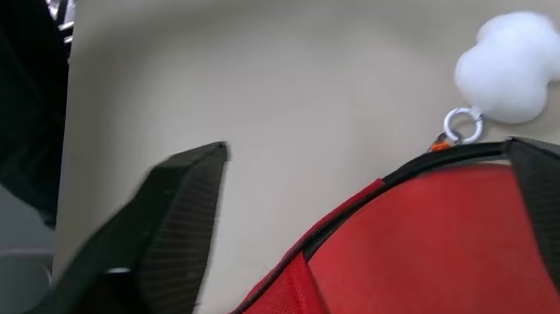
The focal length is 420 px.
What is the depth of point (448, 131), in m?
0.243
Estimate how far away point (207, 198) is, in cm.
8.8
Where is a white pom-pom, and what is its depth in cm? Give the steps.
Pixel: (522, 54)
Edges: (480, 110), (548, 20)
Size in pixels = sqrt((548 - 480)**2 + (110 - 20)**2) = 113 px
Real size ~ 6.2 cm
Depth = focal length * real size / size in pixels = 420 * 6.2 / 113 = 23.0 cm
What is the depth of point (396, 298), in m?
0.176
